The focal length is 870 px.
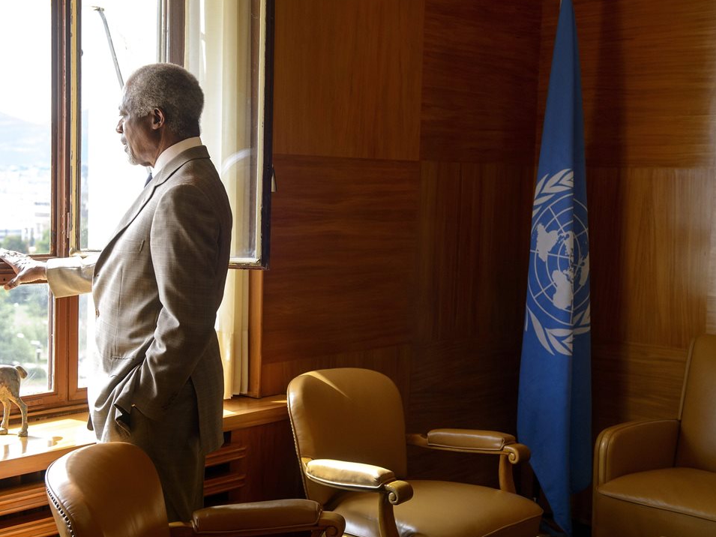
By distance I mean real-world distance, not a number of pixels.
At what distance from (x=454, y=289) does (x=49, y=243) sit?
5.77 ft

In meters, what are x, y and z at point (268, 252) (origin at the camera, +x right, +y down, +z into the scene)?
(-0.27, -0.05, 2.57)

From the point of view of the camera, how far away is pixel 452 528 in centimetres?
250

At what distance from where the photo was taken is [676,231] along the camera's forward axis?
12.0 ft

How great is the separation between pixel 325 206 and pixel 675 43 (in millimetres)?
1682

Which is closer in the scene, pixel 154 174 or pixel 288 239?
pixel 154 174

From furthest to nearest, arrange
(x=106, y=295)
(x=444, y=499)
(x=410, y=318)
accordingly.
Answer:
(x=410, y=318) → (x=444, y=499) → (x=106, y=295)

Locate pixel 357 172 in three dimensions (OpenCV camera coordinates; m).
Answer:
(0.00, -0.36, 3.22)

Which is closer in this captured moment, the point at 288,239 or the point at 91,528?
the point at 91,528

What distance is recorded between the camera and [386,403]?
3020 millimetres

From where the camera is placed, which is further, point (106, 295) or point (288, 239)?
point (288, 239)

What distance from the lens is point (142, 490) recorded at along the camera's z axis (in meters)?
1.85

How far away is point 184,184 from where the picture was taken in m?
2.02

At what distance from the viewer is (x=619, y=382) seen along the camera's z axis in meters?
3.83

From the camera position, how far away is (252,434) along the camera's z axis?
2.88 metres

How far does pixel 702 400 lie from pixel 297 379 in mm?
1587

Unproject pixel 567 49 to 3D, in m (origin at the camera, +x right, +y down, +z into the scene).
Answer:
(0.87, -0.90, 3.61)

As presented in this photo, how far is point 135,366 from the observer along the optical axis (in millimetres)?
2059

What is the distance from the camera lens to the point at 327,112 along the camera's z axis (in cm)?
309

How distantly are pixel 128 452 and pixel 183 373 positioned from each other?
0.22 metres

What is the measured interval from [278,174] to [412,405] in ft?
3.89

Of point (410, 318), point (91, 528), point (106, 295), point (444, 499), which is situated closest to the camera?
point (91, 528)

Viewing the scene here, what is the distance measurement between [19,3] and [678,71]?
2.57m
